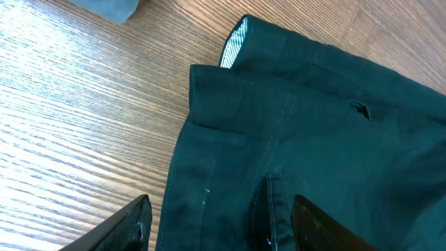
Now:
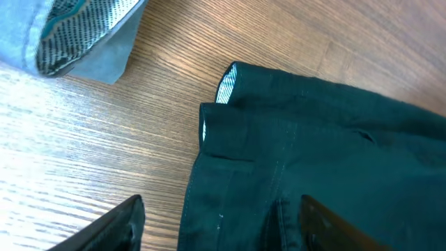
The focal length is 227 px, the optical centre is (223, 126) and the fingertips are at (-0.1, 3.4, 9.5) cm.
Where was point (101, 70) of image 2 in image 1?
[109, 6]
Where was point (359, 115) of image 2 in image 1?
[372, 92]
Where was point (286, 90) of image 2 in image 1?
[298, 56]
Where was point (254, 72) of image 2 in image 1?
[266, 32]
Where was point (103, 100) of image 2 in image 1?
[109, 43]
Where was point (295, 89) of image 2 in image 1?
[309, 56]
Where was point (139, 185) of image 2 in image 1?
[141, 141]
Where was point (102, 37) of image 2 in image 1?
out of view
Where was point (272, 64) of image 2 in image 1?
[295, 27]
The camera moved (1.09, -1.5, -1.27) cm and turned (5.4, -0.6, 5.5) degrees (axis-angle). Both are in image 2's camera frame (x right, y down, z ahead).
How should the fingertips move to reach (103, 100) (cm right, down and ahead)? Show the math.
Match in image 1: (109, 43)
Lens distortion: small
Without the rotation = (109, 43) rotated by (-5.4, 0.6, -5.5) degrees = (109, 78)
Parallax in y = 78 - 100 = -22 px
Pixels from centre = 78 - 126 = -48 px
Depth = (focal length × move down - pixels from centre × move ahead) / parallax = (227 × (-1.5) - (-48) × (-1.27)) / (-22) = (-340.5 - 60.96) / (-22) = -401.46 / (-22) = 18.2 cm
Right of the camera = (x - centre x) × depth / focal length = (103 - 223) × 18.2 / 227 = -9.6 cm
Down from the camera = (y - centre y) × depth / focal length = (100 - 126) × 18.2 / 227 = -2.1 cm
Offset = (right, down, depth) - fingertips = (-9.6, -2.1, 18.2) - (-0.1, 3.4, 9.5) = (-9.5, -5.5, 8.7) cm
Between the fingers? no
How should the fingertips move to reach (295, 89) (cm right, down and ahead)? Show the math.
Match in image 1: (309, 56)
Lens distortion: small
Without the rotation = (309, 56) rotated by (-5.4, 0.6, -5.5) degrees = (304, 71)
Parallax in y = 71 - 89 = -18 px
Pixels from centre = 71 - 126 = -55 px
Depth = (focal length × move down - pixels from centre × move ahead) / parallax = (227 × (-1.5) - (-55) × (-1.27)) / (-18) = (-340.5 - 69.85) / (-18) = -410.35 / (-18) = 22.8 cm
Right of the camera = (x - centre x) × depth / focal length = (295 - 223) × 22.8 / 227 = 7.2 cm
Down from the camera = (y - centre y) × depth / focal length = (89 - 126) × 22.8 / 227 = -3.7 cm
Offset = (right, down, depth) - fingertips = (7.2, -3.7, 22.8) - (-0.1, 3.4, 9.5) = (7.3, -7.1, 13.3) cm
Between the fingers? no
